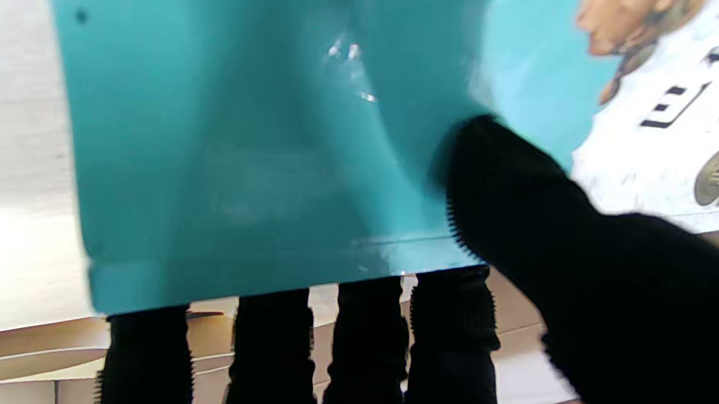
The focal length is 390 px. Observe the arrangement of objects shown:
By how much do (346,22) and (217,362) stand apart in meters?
0.453

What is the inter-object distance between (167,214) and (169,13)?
0.044m

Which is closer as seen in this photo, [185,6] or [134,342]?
[185,6]

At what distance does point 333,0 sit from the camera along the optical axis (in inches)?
2.55

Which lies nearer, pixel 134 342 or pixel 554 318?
pixel 554 318

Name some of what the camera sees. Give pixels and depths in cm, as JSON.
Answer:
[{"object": "teal cover", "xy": [254, 126], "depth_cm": 8.2}]

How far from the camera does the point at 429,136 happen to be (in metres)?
0.093

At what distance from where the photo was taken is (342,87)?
79mm

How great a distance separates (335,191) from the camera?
3.87 inches

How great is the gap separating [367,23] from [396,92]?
0.017 m

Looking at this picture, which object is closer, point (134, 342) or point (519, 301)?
point (134, 342)

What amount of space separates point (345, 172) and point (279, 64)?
1.21 inches

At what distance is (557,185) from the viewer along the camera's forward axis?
0.238 feet

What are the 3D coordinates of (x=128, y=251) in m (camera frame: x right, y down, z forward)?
(-0.054, 0.012, 0.093)

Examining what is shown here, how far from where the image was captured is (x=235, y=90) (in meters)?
0.076

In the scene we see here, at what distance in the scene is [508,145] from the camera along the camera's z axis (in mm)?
85

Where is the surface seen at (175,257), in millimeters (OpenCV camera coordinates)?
(-45, 14, 97)

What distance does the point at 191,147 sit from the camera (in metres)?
0.083
